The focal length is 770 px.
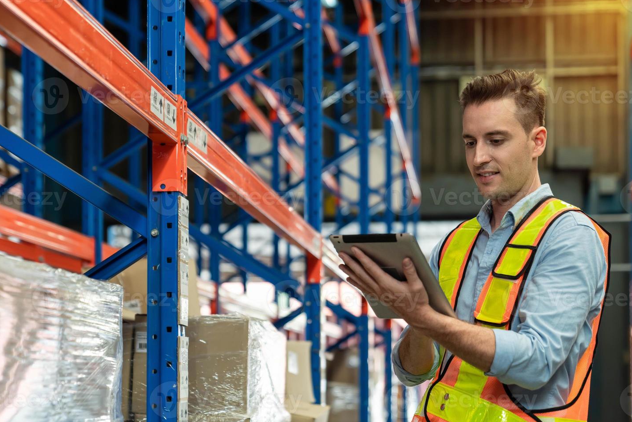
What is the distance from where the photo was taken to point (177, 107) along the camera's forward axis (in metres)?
2.80

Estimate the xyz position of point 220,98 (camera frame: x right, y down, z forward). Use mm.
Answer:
(-1164, -1363, 9430)

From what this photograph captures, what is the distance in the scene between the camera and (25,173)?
614cm

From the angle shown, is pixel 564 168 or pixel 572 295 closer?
pixel 572 295

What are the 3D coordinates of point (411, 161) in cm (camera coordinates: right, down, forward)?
(180, -92, 1456)

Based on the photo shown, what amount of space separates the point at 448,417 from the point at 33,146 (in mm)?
1626

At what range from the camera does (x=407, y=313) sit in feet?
6.79

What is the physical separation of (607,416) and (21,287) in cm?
1612

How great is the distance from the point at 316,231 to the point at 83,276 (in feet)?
10.9

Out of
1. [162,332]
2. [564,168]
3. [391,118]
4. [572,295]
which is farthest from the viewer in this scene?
[564,168]

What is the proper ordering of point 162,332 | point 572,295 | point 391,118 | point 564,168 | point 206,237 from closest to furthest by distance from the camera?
point 572,295, point 162,332, point 206,237, point 391,118, point 564,168

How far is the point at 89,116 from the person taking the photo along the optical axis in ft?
19.9

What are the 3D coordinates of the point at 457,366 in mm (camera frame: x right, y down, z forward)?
(418, 460, 2287)

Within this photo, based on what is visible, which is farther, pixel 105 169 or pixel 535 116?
pixel 105 169

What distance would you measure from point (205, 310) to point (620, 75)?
10959 millimetres

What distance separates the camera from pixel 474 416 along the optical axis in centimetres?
215

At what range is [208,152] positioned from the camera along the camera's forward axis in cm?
320

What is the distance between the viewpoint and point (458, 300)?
238 centimetres

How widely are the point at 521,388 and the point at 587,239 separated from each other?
45 centimetres

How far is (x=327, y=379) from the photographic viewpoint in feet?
30.6

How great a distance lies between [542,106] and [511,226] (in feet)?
1.26

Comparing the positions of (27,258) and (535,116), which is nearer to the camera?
(535,116)

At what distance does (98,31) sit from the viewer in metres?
2.22
